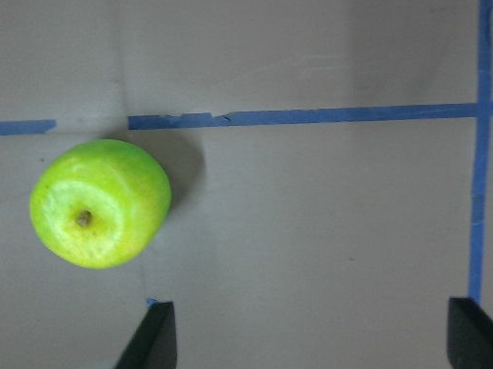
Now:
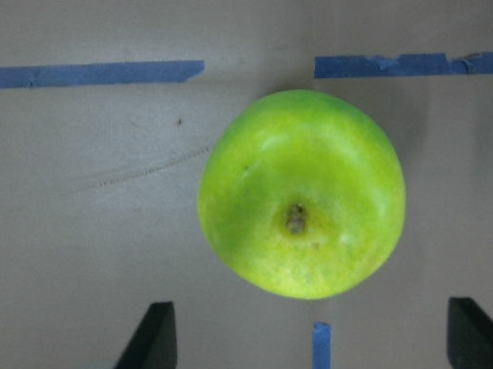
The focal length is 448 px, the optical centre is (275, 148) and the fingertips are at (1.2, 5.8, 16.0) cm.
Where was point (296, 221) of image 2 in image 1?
[82, 219]
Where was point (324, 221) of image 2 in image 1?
[99, 219]
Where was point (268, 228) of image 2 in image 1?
[66, 223]
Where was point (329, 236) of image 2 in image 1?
[102, 228]
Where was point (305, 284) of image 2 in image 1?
[90, 258]
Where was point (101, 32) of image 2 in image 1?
out of view
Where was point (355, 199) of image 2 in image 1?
[116, 205]
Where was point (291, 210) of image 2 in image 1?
[80, 212]
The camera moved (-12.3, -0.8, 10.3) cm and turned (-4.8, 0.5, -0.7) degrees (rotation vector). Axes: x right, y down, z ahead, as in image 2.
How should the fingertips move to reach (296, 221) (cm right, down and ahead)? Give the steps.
In image 1: (82, 219)
Lens distortion: small
Without the rotation = (82, 219) rotated by (4.8, -0.5, 0.7) degrees = (79, 179)
Parallax in x = 79 - 296 = -217 px
Pixels from centre = 79 - 275 = -196 px
Depth = (focal length * move right - pixels from centre * move ahead) / parallax = (448 * (-12.3) - (-196) * 10.3) / (-217) = (-5510.4 - (-2018.8)) / (-217) = -3491.6 / (-217) = 16.1 cm
Right of the camera = (x - centre x) * depth / focal length = (296 - 275) * 16.1 / 448 = 0.8 cm
Down from the camera = (y - centre y) * depth / focal length = (221 - 148) * 16.1 / 448 = 2.6 cm
From the fingertips = (right, down, depth) - fingertips = (0.8, 2.6, 16.1) - (1.2, 5.8, 16.0) = (-0.4, -3.2, 0.1) cm
Between the fingers? no
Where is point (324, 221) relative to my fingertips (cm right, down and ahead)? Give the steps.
In image 1: (99, 219)
Lens distortion: small
Without the rotation = (99, 219) rotated by (4.8, -0.5, 0.7) degrees = (96, 179)
Parallax in x = 96 - 324 = -228 px
Pixels from centre = 96 - 275 = -179 px
Depth = (focal length * move right - pixels from centre * move ahead) / parallax = (448 * (-12.3) - (-179) * 10.3) / (-228) = (-5510.4 - (-1843.7)) / (-228) = -3666.7 / (-228) = 16.1 cm
Right of the camera = (x - centre x) * depth / focal length = (324 - 275) * 16.1 / 448 = 1.8 cm
Down from the camera = (y - centre y) * depth / focal length = (221 - 148) * 16.1 / 448 = 2.6 cm
From the fingertips = (right, down, depth) - fingertips = (1.8, 2.6, 16.1) - (1.2, 5.8, 16.0) = (0.6, -3.2, 0.1) cm
Between the fingers? no
